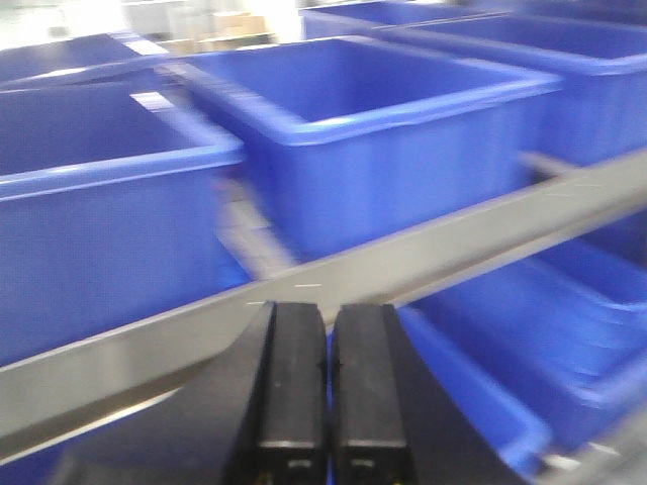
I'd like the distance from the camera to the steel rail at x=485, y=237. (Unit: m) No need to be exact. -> About 0.64 m
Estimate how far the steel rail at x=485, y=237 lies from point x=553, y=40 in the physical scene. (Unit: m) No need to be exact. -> About 0.62 m
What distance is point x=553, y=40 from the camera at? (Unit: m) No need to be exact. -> About 1.03 m
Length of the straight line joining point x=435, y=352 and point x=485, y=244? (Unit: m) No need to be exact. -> About 0.37 m
